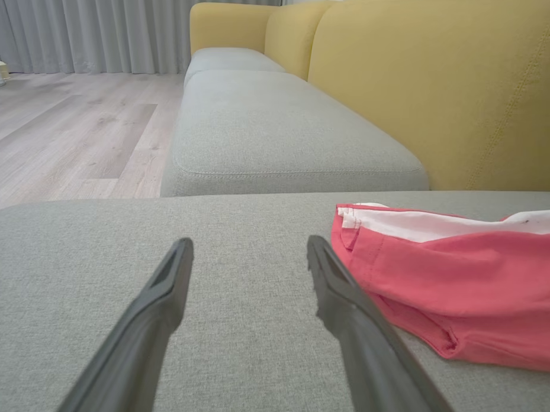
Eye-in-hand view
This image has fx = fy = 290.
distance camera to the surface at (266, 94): 94.2 centimetres
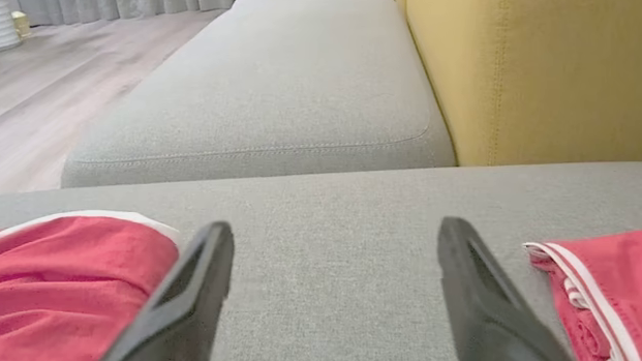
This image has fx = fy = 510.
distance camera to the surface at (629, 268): 29.5 centimetres
